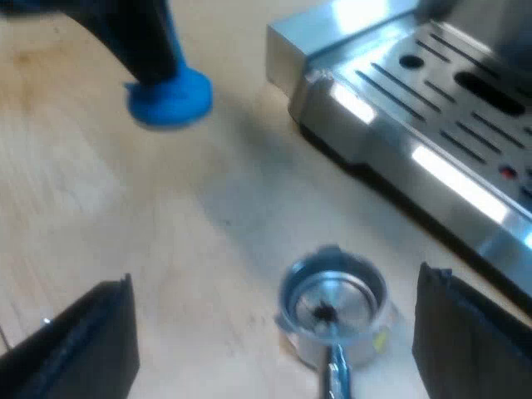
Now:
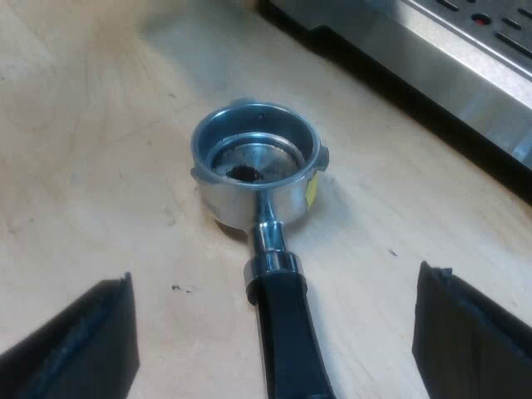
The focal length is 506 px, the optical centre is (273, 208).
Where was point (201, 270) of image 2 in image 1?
out of view
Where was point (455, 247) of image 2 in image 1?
hidden
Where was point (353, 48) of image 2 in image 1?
[390, 183]
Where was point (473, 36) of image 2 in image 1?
[499, 190]
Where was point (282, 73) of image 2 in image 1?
[324, 199]
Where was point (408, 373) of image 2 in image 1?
out of view
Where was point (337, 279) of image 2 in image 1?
out of view
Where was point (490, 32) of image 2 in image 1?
[516, 187]
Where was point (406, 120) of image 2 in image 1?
[439, 249]
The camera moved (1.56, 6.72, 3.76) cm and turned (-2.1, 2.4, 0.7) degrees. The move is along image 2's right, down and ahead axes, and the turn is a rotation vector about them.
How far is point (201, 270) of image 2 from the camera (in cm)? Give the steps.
In image 1: out of view, so can't triangulate
Depth by eye ≈ 23.8 cm
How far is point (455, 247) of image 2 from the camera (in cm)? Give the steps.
In image 1: hidden, so can't triangulate
Depth by eye ≈ 25.6 cm
